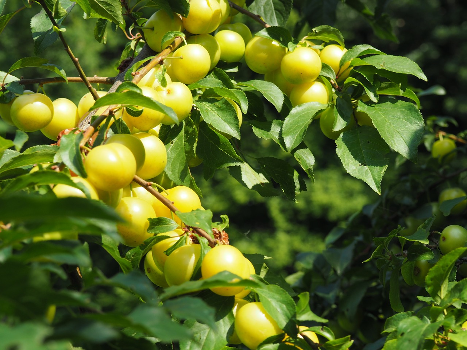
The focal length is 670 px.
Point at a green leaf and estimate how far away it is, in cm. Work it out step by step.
Position in the image: (208, 284)
Endpoints: (160, 295), (261, 282)
Span in the image = √((261 − 160)² + (295 − 282)²) = 102 px
Physical span ≈ 5.0 cm
Distance = focal length × physical span / span in the image = 670 × 5.0 / 102 = 32.8 cm
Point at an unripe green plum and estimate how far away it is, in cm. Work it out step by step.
Position in the image: (110, 166)
Endpoints: (84, 168), (136, 165)
Span in the image = √((136 − 84)² + (168 − 165)²) = 52 px
Physical span ≈ 2.7 cm
Distance = focal length × physical span / span in the image = 670 × 2.7 / 52 = 34.8 cm
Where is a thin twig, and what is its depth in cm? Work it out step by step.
Position in the image: (68, 80)
Endpoints: (18, 81), (115, 79)
Span in the image = √((115 − 18)² + (81 − 79)²) = 97 px
Physical span ≈ 6.5 cm
Distance = focal length × physical span / span in the image = 670 × 6.5 / 97 = 44.9 cm
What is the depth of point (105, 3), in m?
0.440
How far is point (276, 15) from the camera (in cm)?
56.1
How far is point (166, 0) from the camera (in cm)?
45.4
